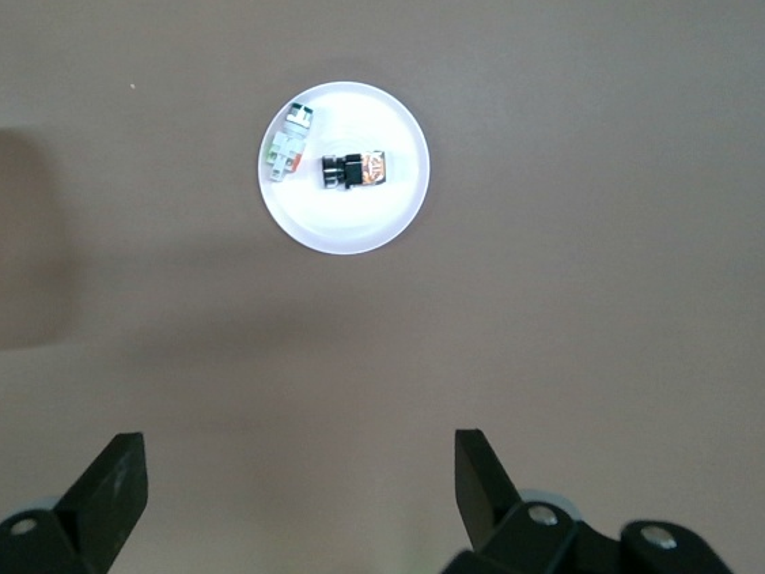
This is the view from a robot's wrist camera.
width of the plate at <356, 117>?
About 18.4 centimeters.

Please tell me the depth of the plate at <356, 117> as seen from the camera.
Around 57.3 centimeters.

